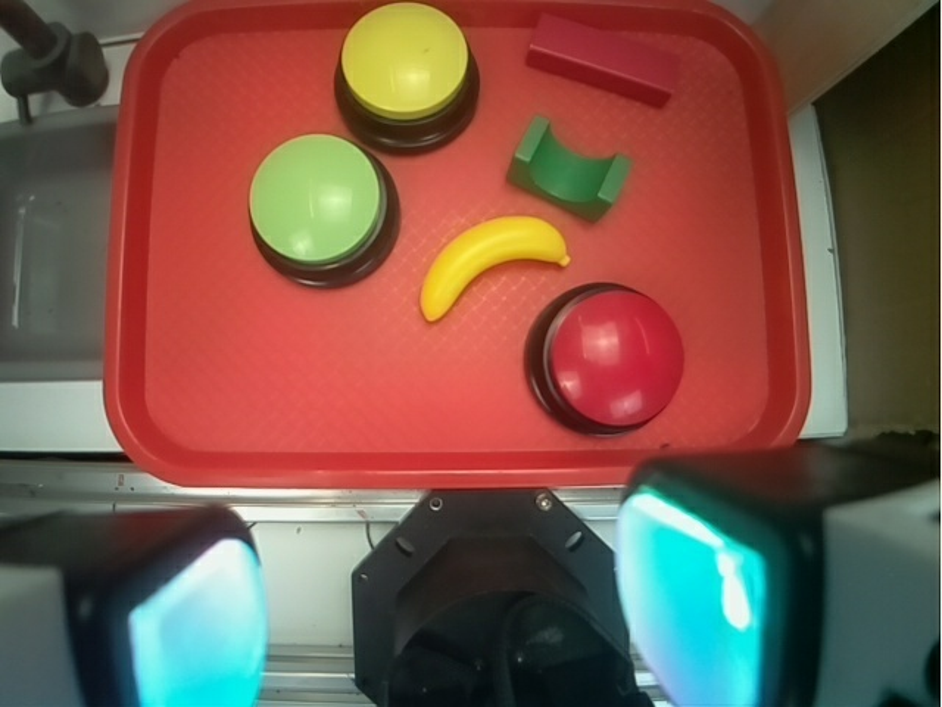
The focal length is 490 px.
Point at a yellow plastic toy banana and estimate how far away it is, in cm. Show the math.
Position in the image: (486, 261)
Endpoints: (422, 287), (559, 229)
Apparent span = √((559 - 422)² + (287 - 229)²) = 149 px
Physical span ≈ 8.4 cm
Distance = focal length × physical span / apparent span = 490 × 8.4 / 149 = 27.6 cm
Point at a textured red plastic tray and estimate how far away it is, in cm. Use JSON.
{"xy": [192, 398], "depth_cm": 28.0}
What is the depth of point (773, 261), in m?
0.287
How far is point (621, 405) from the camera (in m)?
0.251
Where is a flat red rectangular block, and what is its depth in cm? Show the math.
Position in the image: (604, 59)
Endpoints: (532, 35), (676, 83)
Apparent span = √((676 - 532)² + (83 - 35)²) = 152 px
Physical span ≈ 9.3 cm
Distance = focal length × physical span / apparent span = 490 × 9.3 / 152 = 30.0 cm
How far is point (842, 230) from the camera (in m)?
0.296
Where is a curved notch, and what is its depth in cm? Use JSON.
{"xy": [570, 165], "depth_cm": 28.1}
